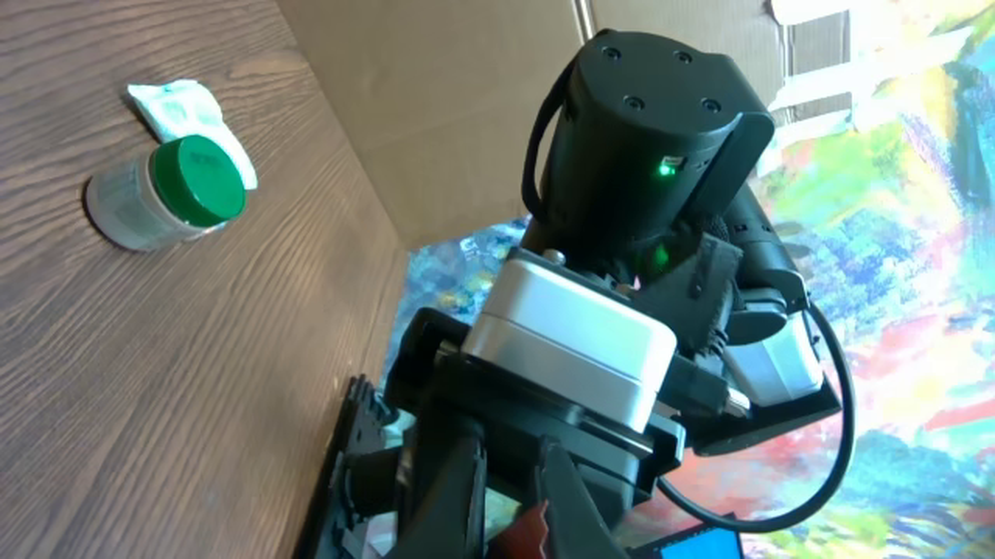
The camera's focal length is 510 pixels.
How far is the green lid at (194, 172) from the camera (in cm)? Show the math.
True size ≈ 6.3 cm
Opposite edges: (183, 138), (212, 225)
Size in pixels = √((212 - 183)² + (225 - 138)²) = 92 px
Distance from the camera = focal length × true size / size in pixels = 510 × 6.3 / 92 = 34.9 cm
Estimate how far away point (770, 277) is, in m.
0.23
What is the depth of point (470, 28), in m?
0.78
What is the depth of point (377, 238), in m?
0.86
